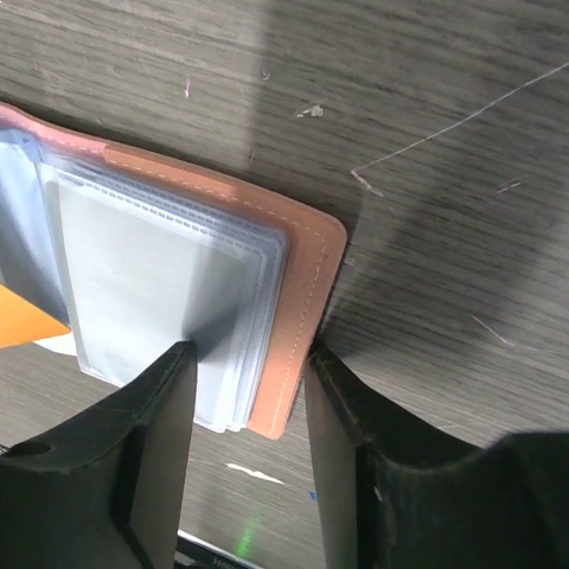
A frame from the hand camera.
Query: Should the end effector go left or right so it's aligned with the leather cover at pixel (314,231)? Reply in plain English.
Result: The leather cover at pixel (314,231) lies to the gripper's right.
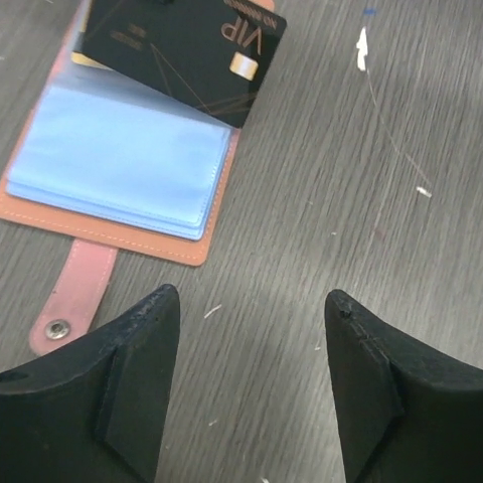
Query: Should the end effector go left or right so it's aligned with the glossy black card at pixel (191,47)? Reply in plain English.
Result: The glossy black card at pixel (191,47) lies to the gripper's left.
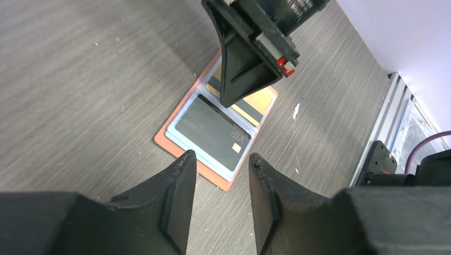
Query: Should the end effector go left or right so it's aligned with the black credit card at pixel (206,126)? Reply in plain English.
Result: The black credit card at pixel (206,126) lies to the gripper's left.
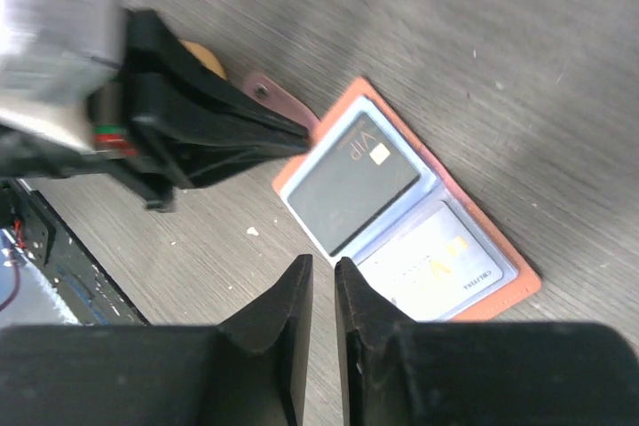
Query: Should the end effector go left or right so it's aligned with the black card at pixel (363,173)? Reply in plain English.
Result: The black card at pixel (363,173) lies to the gripper's right.
